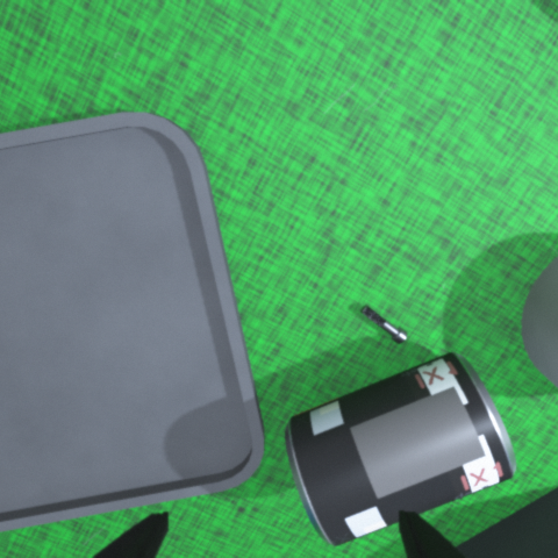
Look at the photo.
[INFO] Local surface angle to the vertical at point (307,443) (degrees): 26
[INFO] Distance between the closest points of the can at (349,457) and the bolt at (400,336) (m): 0.016
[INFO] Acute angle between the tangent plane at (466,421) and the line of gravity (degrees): 57
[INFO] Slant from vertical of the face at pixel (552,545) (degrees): 0
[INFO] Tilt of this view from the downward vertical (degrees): 16
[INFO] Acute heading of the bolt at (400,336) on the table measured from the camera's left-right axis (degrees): 37
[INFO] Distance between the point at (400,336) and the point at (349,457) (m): 0.079
